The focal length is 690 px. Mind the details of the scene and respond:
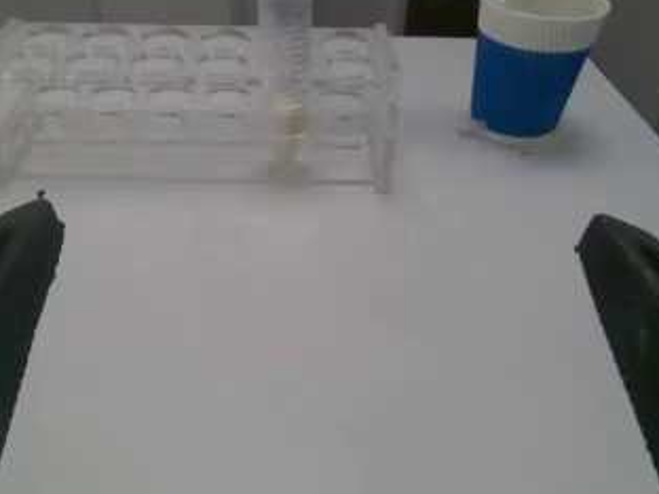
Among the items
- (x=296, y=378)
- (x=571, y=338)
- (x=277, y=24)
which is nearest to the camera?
(x=296, y=378)

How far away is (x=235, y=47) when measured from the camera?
41.7 centimetres

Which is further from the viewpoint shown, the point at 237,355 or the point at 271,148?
the point at 271,148

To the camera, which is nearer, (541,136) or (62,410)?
(62,410)

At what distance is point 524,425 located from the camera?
292 mm

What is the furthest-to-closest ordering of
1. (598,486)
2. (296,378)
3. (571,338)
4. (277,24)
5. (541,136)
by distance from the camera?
(541,136) > (277,24) > (571,338) > (296,378) > (598,486)

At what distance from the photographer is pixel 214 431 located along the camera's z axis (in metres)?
0.28

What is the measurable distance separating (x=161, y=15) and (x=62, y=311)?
101.3 cm

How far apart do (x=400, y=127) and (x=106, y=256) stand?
0.23 meters

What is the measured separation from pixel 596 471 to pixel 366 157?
230 mm

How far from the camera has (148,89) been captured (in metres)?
0.39

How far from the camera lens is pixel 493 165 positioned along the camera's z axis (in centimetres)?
45.5

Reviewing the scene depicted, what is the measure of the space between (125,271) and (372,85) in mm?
175

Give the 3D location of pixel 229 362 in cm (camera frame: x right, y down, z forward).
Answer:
(-4.6, 5.2, 30.6)

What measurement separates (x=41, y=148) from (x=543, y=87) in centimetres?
32.1

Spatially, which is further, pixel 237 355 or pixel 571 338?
pixel 571 338

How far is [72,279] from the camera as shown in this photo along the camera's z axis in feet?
1.11

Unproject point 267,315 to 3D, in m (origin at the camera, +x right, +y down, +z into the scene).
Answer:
(-0.031, 0.033, 0.330)

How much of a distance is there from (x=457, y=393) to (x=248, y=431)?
0.09 m

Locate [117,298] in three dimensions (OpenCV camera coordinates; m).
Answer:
(-0.105, 0.026, 0.331)

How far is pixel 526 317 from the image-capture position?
343 millimetres

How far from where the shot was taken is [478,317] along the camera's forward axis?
34.1cm

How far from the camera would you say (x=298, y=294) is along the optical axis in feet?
1.13
